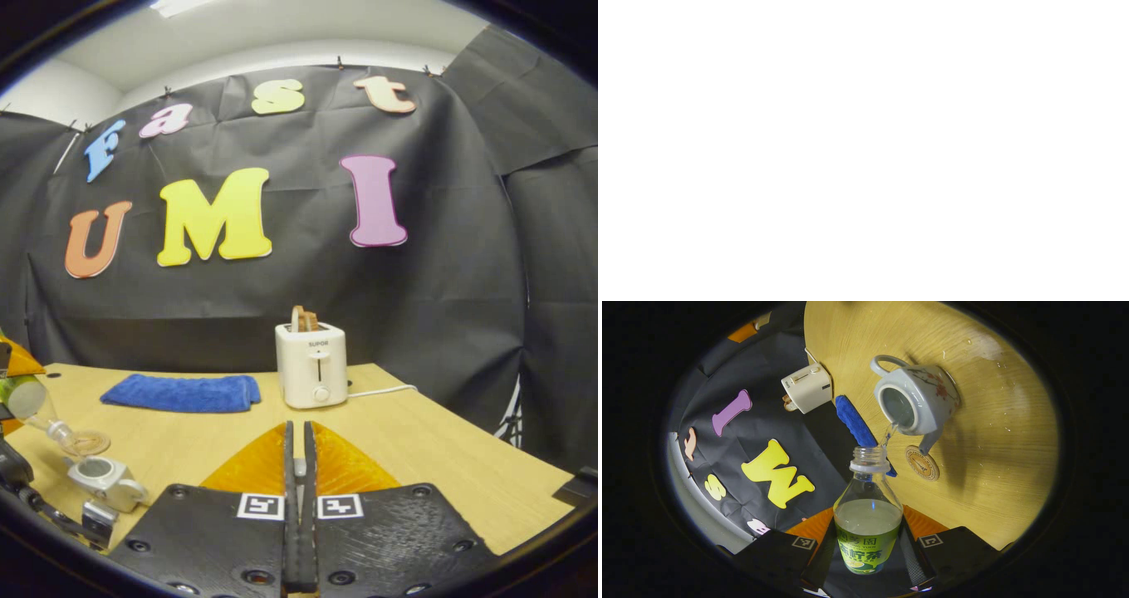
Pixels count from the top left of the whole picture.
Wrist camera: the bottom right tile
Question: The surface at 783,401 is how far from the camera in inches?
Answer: 18.2 inches.

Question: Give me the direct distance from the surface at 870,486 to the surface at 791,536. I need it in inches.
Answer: 3.0 inches.

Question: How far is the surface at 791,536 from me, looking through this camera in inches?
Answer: 2.4 inches.

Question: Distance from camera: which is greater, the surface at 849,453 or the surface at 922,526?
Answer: The surface at 849,453.

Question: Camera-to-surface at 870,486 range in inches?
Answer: 3.8 inches.

